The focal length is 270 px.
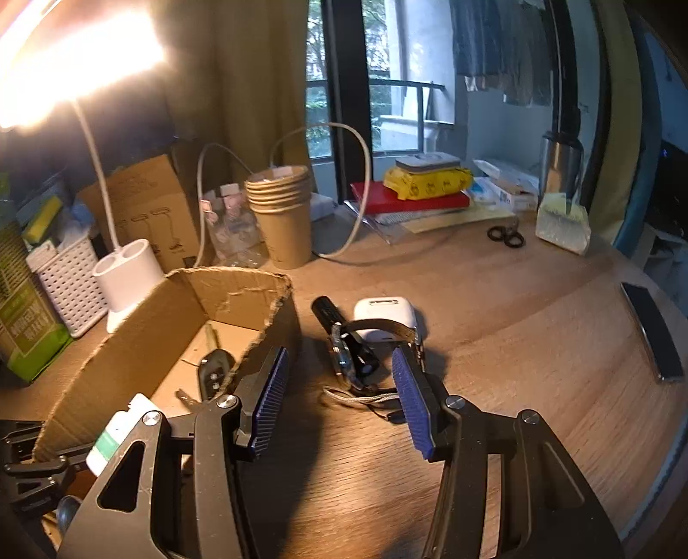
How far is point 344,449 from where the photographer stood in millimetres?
150

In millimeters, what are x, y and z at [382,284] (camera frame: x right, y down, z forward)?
(45, 4, 283)

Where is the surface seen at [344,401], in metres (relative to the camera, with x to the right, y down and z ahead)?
(0.003, 0.088, 0.179)

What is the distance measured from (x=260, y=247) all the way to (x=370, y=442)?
259 millimetres

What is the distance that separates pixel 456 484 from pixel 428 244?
325 mm

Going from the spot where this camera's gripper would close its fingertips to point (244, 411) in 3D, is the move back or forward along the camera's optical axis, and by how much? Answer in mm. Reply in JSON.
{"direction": "back", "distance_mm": 56}

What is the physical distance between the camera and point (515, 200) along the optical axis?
15.25 inches

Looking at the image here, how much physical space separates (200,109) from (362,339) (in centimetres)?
39.5

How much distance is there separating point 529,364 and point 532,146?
7.616 feet

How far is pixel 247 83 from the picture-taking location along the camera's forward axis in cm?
30.3

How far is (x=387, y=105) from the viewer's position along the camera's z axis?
6.801 ft

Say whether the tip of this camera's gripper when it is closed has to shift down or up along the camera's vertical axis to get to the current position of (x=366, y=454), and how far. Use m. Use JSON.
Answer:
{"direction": "down", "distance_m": 0.076}

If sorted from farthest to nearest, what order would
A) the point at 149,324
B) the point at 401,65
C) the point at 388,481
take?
1. the point at 401,65
2. the point at 149,324
3. the point at 388,481

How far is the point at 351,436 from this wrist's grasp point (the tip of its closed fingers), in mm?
74

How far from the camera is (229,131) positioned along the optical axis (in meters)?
0.345

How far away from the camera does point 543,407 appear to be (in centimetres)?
14.2

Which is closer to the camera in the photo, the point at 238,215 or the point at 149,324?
the point at 149,324

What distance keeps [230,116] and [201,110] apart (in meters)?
0.049

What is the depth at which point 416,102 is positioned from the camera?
1807 millimetres

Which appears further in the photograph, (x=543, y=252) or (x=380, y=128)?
(x=380, y=128)

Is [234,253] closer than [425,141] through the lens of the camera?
Yes

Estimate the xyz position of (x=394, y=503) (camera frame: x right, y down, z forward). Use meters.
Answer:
(0.033, 0.133, 0.115)

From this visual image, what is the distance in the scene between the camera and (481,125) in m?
1.725

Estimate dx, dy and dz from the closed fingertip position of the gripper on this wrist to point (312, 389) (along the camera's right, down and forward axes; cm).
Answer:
(-2.2, 4.6, 6.1)

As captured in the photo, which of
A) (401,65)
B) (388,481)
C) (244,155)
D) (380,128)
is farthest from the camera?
(380,128)

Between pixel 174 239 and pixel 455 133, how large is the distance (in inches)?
87.73

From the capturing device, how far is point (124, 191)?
0.760 feet
